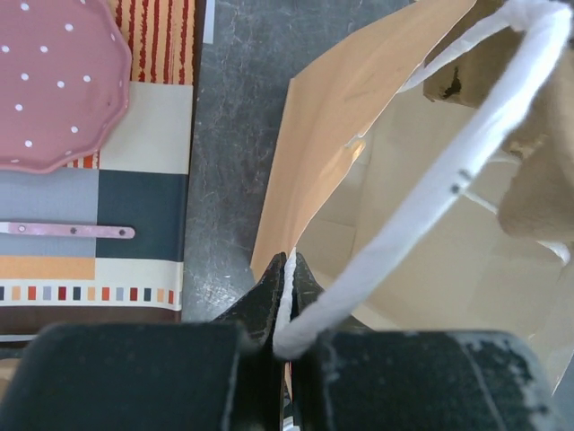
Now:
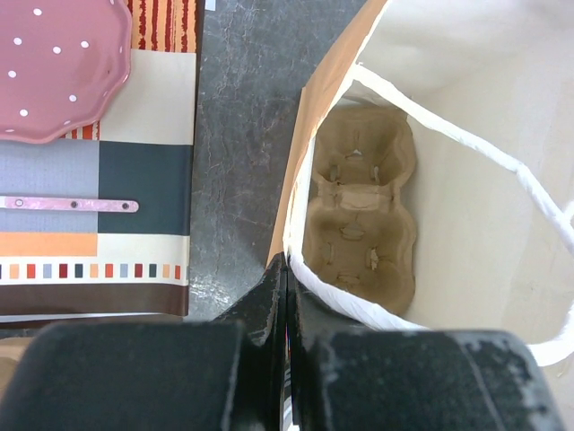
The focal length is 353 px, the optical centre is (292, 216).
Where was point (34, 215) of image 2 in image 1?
[36, 240]
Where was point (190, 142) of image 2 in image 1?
[186, 171]
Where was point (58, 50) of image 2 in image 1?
[62, 85]
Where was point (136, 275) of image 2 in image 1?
[132, 298]
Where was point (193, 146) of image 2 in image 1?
[188, 175]
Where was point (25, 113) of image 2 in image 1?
[30, 144]
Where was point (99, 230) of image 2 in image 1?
[96, 255]
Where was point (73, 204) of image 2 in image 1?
[73, 230]
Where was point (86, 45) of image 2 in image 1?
[88, 79]
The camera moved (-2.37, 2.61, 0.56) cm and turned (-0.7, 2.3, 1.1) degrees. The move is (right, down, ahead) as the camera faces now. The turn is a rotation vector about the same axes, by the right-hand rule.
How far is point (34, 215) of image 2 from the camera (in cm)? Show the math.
In image 1: (36, 240)
Lens distortion: small
Corrected for the turn = (36, 240) rotated by (0.7, -2.3, -1.1) degrees = (14, 242)
Parallax in y = 242 - 215 = 27 px
Pixels from centre = 242 - 216 = 26 px
Depth = (focal length * move down - pixels from centre * move ahead) / parallax = (353 * 2.61 - 26 * 0.56) / 27 = (921.33 - 14.56) / 27 = 906.77 / 27 = 33.6 cm
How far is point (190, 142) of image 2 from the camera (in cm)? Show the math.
In image 1: (186, 171)
Lens distortion: small
Corrected for the turn = (186, 171) rotated by (0.7, -2.3, -1.1) degrees = (169, 168)
Parallax in y = 168 - 142 = 26 px
Pixels from centre = 168 - 216 = -48 px
Depth = (focal length * move down - pixels from centre * move ahead) / parallax = (353 * 2.61 - (-48) * 0.56) / 26 = (921.33 - (-26.88)) / 26 = 948.21 / 26 = 36.5 cm
